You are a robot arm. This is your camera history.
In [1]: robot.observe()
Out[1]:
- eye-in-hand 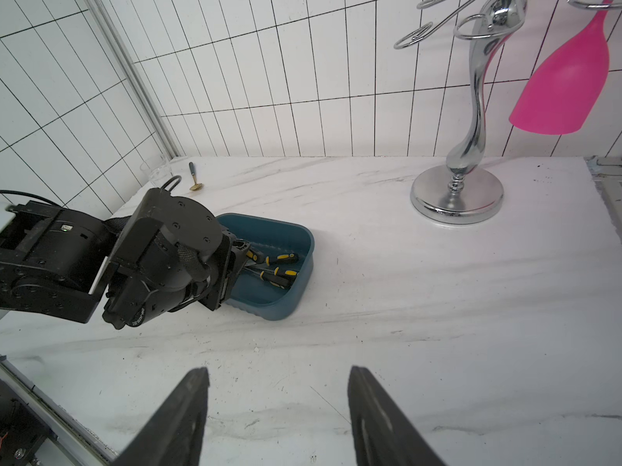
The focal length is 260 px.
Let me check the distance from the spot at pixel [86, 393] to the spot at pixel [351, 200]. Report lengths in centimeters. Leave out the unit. 59.2
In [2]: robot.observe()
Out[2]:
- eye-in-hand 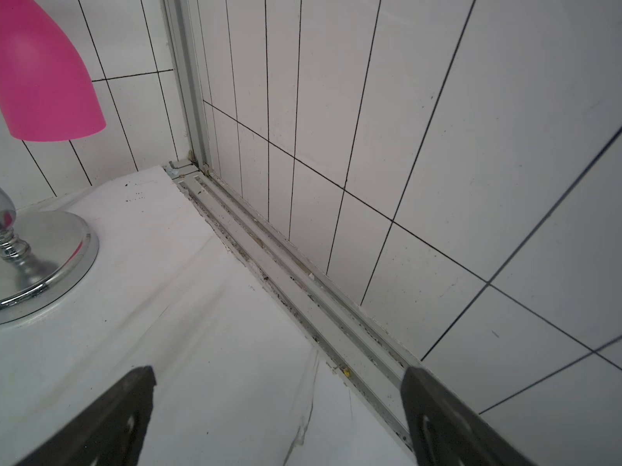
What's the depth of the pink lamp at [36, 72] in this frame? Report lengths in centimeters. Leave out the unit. 20.2
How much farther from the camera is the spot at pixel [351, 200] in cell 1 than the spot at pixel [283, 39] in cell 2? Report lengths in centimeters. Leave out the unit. 32.8
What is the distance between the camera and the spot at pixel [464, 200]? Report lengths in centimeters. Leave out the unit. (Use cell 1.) 51.4
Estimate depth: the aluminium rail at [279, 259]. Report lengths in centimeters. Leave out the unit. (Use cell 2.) 34.8
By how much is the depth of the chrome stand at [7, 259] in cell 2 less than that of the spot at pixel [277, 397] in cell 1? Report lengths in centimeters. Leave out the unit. 10.7
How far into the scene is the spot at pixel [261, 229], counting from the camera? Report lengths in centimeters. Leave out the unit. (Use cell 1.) 50.7
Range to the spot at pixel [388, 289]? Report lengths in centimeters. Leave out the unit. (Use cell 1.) 43.8
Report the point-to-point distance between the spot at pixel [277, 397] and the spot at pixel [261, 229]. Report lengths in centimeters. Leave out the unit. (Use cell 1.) 27.1
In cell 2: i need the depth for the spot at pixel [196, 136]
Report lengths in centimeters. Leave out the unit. 46.3
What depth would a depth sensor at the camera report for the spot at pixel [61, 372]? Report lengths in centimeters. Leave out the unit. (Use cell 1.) 40.9
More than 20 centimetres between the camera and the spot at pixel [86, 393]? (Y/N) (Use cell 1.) Y.
